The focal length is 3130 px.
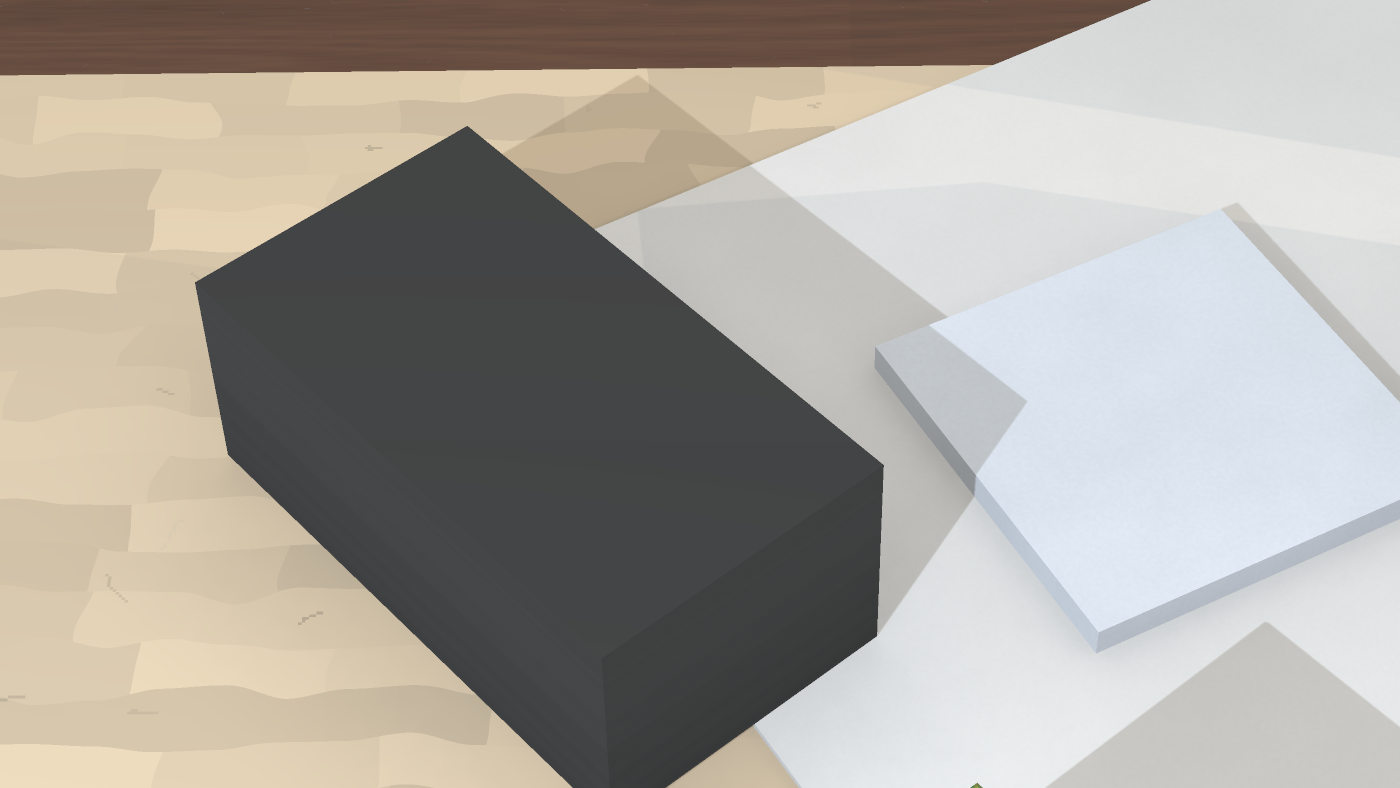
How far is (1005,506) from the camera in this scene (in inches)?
21.73

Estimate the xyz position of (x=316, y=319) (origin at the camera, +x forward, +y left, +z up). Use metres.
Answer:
(0.532, 0.065, 0.013)

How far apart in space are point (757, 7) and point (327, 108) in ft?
3.553

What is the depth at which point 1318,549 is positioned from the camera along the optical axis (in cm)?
54.9

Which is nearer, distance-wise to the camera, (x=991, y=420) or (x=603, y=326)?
(x=603, y=326)

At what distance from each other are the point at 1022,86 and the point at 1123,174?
1.26 inches

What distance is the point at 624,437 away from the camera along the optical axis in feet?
1.681

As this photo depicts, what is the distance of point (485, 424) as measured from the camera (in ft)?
1.689

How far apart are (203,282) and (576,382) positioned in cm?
6.9

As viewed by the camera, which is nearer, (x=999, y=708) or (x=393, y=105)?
(x=999, y=708)

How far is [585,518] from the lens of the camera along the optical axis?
19.71 inches

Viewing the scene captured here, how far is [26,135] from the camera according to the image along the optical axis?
2.075ft

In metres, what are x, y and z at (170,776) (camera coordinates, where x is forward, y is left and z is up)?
(0.524, 0.089, -0.064)

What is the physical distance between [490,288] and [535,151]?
9.6 centimetres

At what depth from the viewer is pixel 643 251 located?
0.605 metres

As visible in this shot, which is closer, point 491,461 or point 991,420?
point 491,461

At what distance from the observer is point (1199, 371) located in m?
0.573
